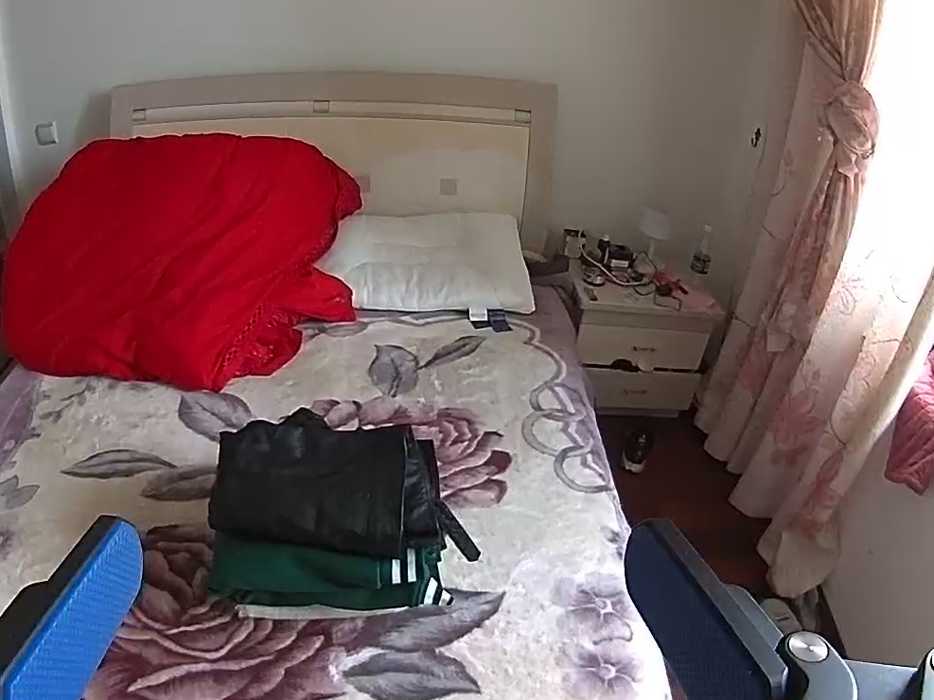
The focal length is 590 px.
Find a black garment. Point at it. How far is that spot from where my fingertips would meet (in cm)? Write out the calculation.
Where the fingertips would meet: pixel (388, 514), depth ≈ 12.9 cm
Black garment: pixel (293, 481), depth ≈ 92.3 cm
Ahead = object depth - fingertip depth = 92.3 - 12.9 = 79.4 cm
Right of the fingertips ≈ -14.6 cm
Down from the fingertips ≈ 17.1 cm
Total distance = √(ahead² + right² + down²) = √(79.4² + (-14.6)² + 17.1²) = 82.5 cm
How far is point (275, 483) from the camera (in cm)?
91.8
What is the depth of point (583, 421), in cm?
141.3
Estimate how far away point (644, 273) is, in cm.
200.1
